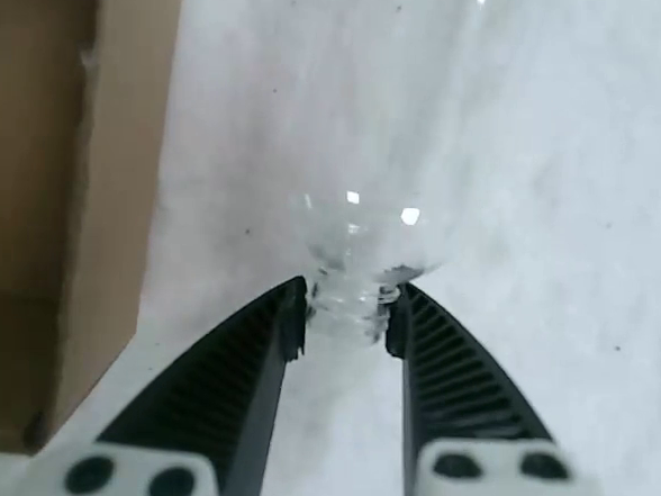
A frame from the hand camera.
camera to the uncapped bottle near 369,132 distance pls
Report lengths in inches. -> approx. 5.7in
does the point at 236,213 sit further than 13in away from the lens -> no
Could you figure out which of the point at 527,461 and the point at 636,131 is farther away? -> the point at 636,131
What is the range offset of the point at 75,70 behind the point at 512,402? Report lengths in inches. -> approx. 1.9in
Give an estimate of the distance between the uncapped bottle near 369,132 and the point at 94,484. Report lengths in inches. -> approx. 4.3in
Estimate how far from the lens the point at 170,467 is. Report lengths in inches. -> approx. 3.0in
